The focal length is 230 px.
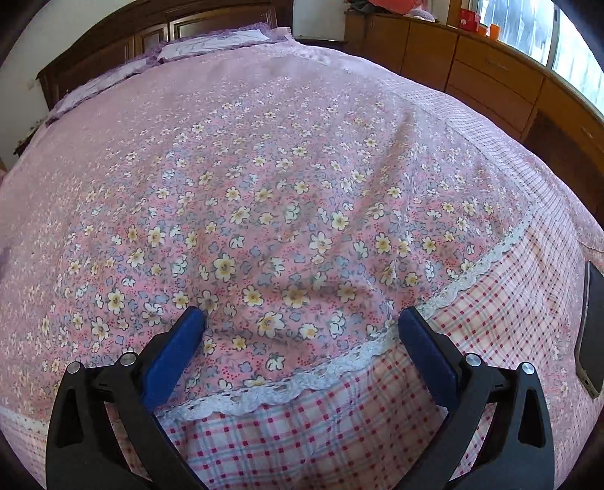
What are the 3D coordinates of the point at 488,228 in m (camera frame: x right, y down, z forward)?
(0.152, -0.017, 0.143)

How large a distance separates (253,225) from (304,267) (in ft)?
0.134

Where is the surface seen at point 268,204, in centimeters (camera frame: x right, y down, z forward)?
(-1.8, -2.8, 14.6)

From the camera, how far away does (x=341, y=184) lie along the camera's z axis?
0.160 metres

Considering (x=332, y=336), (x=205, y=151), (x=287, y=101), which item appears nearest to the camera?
(x=332, y=336)

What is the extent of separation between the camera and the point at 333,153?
7.26 inches

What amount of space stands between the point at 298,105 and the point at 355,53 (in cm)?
189.6

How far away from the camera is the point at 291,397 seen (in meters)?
0.083

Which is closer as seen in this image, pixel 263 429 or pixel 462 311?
pixel 263 429

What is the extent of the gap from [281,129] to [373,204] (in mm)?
125

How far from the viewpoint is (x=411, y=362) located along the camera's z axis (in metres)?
0.091

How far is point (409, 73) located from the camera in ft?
3.887

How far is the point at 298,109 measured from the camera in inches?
9.49

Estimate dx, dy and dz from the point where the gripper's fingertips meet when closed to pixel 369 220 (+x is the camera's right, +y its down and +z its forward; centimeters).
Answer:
(4.2, -5.4, 0.8)

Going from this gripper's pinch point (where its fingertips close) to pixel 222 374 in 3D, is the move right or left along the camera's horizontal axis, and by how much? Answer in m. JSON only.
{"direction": "left", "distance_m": 0.033}

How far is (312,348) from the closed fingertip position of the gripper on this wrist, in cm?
3.6

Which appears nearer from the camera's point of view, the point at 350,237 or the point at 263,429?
the point at 263,429

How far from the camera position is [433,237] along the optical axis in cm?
13.4

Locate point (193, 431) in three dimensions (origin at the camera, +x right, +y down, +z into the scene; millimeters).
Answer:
(-43, 75, 69)

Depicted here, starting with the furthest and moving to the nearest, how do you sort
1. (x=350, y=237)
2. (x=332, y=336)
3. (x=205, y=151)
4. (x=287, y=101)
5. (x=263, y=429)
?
(x=287, y=101)
(x=205, y=151)
(x=350, y=237)
(x=332, y=336)
(x=263, y=429)

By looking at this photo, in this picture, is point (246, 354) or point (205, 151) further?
point (205, 151)

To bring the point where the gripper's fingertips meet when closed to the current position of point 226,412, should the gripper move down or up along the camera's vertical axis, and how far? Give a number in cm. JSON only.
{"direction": "down", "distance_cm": 3.0}

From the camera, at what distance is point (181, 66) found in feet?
1.849

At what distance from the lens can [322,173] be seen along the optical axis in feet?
0.550

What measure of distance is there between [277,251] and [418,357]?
8.5 cm

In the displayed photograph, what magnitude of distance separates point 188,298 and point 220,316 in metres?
0.021

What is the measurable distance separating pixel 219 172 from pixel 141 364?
145 mm
